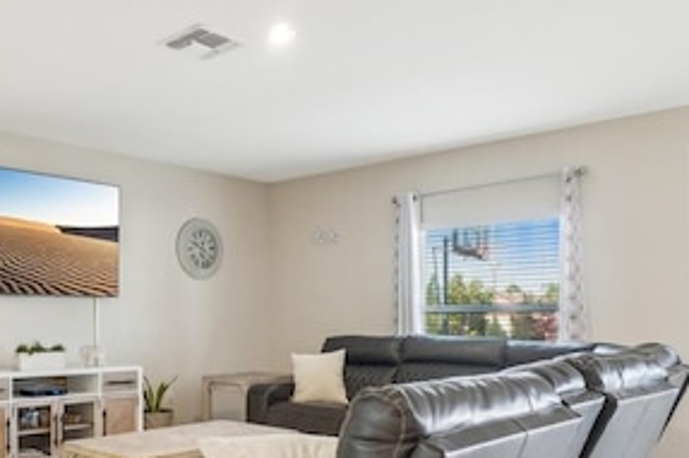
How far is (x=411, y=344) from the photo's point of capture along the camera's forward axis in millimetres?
5561

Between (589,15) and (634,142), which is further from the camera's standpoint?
(634,142)

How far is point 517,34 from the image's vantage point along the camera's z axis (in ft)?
12.5

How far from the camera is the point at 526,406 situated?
5.84 feet

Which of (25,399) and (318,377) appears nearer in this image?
(25,399)

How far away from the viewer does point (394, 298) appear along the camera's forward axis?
247 inches

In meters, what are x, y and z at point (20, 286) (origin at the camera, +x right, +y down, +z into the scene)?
(-2.38, 0.41, 4.86)

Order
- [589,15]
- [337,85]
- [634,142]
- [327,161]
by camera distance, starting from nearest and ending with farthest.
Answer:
[589,15] < [337,85] < [634,142] < [327,161]

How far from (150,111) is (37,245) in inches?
52.9

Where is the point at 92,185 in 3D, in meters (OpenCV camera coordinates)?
(-2.00, -0.34, 5.43)

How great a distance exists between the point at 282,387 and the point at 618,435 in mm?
3264

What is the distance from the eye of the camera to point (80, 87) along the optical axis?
417cm

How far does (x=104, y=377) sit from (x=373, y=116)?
271 centimetres

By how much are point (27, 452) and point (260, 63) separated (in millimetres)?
2964

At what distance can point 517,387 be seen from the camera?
1796mm

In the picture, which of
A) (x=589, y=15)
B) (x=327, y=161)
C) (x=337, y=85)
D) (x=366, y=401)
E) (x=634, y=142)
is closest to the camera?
(x=366, y=401)

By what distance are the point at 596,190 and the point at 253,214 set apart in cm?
318

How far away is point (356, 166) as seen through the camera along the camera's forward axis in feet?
21.9

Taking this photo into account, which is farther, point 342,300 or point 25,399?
point 342,300

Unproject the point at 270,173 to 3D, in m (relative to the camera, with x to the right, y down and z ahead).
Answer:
(-0.75, -0.50, 6.85)

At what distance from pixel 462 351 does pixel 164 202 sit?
2.87 m

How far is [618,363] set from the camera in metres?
2.53

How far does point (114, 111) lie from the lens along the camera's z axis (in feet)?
15.3
